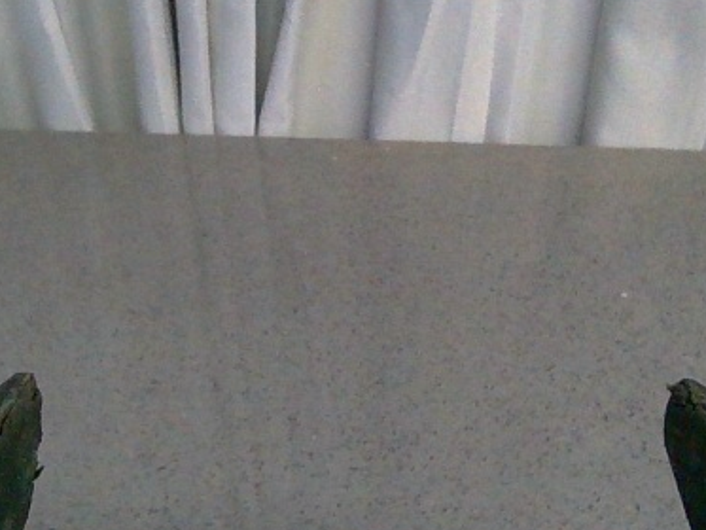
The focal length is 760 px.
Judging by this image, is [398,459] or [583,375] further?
[583,375]

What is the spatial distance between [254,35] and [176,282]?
235 mm

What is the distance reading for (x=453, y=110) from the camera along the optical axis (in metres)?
0.646

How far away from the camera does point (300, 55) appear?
636 millimetres

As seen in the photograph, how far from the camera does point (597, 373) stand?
438mm

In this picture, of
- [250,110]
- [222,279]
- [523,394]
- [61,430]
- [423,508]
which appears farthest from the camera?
[250,110]

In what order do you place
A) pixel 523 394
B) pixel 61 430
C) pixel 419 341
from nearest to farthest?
pixel 61 430, pixel 523 394, pixel 419 341

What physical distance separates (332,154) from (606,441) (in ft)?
1.149

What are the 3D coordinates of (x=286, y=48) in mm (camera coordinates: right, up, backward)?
(-56, 182, -622)

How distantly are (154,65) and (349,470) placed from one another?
1.381ft

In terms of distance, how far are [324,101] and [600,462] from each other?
0.401m

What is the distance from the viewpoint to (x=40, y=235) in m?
0.546

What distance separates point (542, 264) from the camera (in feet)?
1.716

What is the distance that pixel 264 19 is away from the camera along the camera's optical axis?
616 mm

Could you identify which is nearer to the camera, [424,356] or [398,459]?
[398,459]

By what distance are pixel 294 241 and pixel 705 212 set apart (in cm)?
30.7

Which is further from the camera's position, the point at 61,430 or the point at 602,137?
the point at 602,137

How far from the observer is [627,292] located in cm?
49.9

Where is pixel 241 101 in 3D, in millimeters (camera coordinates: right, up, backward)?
(-100, 145, -658)

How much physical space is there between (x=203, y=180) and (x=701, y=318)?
378 mm

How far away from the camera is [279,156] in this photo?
655mm

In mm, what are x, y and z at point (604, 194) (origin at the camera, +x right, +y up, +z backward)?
(194, 56, -600)

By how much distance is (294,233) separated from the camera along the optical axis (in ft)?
1.812
